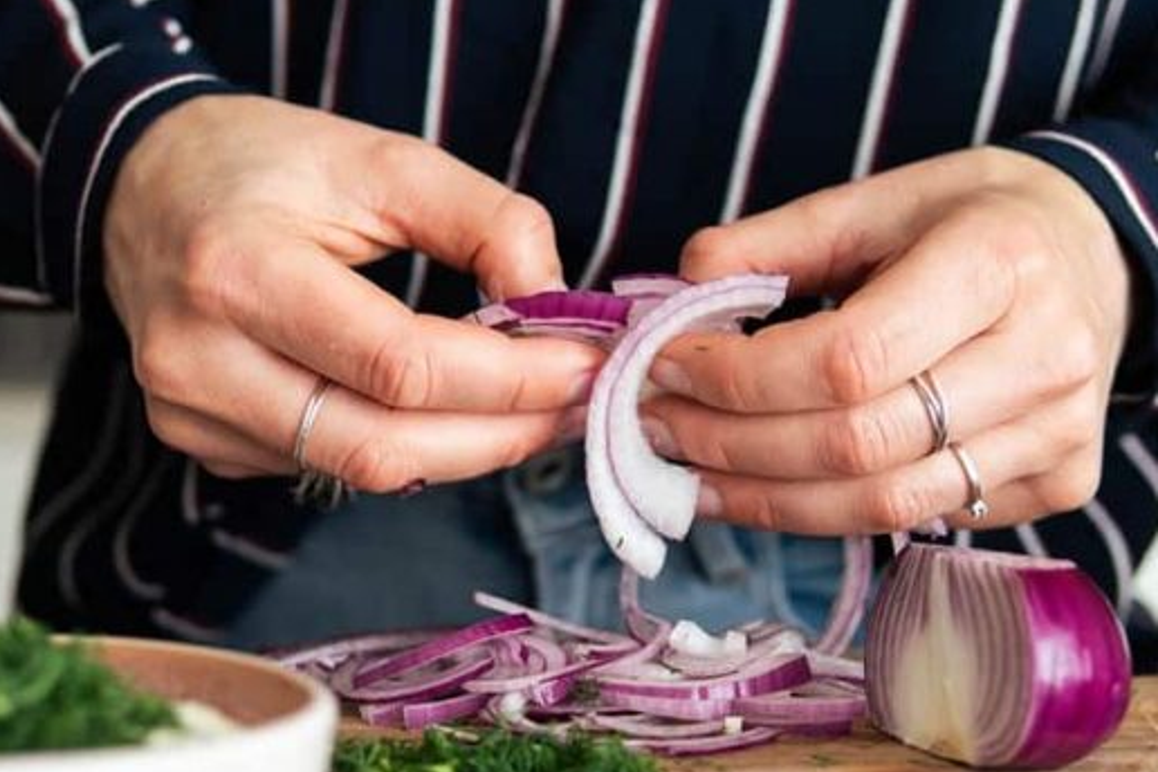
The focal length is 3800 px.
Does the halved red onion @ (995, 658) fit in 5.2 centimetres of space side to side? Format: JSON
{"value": false}
